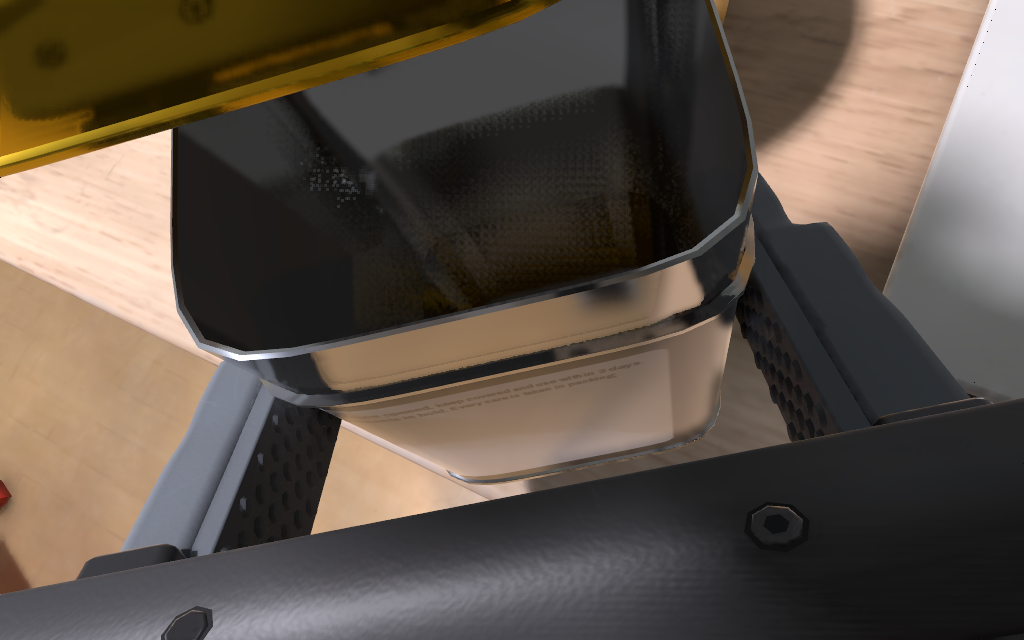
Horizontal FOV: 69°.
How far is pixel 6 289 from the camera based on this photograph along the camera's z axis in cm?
145.2

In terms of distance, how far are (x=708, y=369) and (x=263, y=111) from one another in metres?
0.09

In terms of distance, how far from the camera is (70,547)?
1.24m

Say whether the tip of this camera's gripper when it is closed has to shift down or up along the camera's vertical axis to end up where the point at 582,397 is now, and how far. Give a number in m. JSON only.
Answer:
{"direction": "down", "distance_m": 0.025}

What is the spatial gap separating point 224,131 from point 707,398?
102 millimetres

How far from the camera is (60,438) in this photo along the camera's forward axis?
1313 mm

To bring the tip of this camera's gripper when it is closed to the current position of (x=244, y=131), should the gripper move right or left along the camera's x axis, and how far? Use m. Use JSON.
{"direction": "left", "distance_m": 0.046}

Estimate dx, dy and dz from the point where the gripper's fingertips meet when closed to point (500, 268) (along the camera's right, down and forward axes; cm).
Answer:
(-0.5, -0.2, 5.6)

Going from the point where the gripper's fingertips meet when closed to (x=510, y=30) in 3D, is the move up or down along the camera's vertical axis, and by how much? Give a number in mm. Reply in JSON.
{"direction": "up", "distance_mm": 44}

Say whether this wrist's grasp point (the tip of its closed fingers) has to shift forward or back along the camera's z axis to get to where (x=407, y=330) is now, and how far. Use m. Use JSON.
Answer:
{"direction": "back", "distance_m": 0.067}

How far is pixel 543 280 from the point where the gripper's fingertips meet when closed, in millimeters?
52

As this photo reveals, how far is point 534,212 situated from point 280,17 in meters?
0.16

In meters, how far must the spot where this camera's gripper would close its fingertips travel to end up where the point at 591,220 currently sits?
0.06

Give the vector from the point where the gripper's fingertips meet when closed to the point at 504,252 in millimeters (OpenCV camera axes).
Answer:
(-4, -6, 57)

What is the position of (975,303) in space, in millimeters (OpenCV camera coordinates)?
(126, -4, 203)

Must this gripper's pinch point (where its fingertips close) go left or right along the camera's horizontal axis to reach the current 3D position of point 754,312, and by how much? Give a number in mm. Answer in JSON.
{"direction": "right", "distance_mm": 35}

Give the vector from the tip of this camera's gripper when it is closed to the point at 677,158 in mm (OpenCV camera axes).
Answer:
(33, -21, 2)

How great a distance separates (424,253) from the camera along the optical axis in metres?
0.21

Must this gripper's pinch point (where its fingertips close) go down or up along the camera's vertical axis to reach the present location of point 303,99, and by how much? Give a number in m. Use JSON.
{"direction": "up", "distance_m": 0.030}

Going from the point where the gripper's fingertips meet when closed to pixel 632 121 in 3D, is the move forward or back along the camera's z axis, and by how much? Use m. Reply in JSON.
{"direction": "forward", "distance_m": 0.022}
